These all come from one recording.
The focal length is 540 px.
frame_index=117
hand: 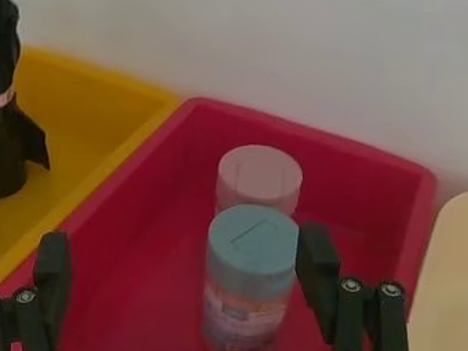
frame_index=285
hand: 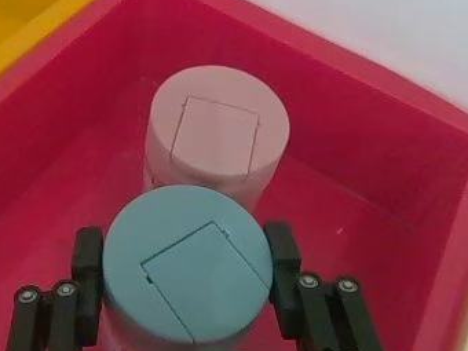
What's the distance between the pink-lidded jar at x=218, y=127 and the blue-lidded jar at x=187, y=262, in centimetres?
4.8 cm

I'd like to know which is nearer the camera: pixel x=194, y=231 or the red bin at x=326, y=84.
pixel x=194, y=231

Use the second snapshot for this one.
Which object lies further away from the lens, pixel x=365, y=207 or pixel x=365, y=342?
pixel x=365, y=207

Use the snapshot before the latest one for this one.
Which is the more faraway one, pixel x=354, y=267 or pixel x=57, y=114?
pixel x=57, y=114

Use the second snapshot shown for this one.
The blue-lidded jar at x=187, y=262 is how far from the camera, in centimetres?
16.5 cm

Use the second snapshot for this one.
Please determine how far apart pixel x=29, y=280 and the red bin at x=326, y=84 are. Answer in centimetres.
15.3 cm

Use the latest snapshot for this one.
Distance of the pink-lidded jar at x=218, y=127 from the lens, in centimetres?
18.6 cm

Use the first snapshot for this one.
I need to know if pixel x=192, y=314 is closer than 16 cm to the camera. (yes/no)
no

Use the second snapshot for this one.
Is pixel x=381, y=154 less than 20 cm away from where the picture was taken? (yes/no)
no

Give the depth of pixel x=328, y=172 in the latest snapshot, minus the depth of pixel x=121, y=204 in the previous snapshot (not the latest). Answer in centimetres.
-5.5 cm

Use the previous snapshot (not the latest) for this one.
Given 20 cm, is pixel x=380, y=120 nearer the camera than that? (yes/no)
no

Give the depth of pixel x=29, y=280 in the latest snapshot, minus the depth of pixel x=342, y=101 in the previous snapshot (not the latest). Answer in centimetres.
-15.2 cm

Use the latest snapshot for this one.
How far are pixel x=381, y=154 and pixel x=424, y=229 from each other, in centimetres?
4.1 cm

